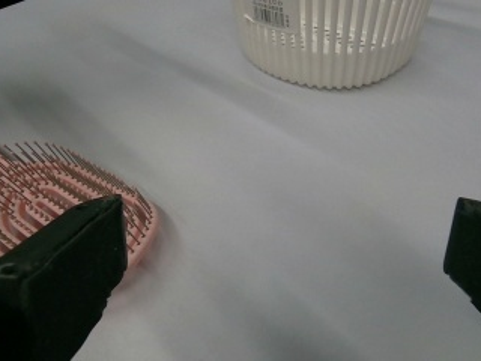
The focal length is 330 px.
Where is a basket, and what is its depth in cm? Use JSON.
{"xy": [331, 44], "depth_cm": 21.2}
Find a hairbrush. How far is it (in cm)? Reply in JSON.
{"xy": [27, 179], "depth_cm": 20.0}
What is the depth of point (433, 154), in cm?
19.4
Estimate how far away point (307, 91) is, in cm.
24.7
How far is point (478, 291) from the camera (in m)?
0.075
